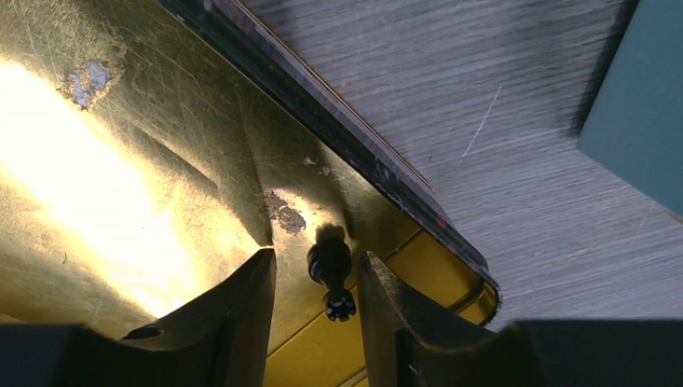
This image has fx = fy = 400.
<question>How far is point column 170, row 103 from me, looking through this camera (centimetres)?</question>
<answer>about 11.9 centimetres</answer>
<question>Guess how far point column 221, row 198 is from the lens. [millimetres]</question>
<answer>about 139 millimetres</answer>
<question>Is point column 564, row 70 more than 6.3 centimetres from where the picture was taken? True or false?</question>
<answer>true</answer>
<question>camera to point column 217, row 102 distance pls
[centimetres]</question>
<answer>about 12.1 centimetres</answer>
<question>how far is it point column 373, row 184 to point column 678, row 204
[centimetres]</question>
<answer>about 9.3 centimetres</answer>
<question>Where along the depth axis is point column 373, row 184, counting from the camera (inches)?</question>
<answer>about 3.5 inches</answer>
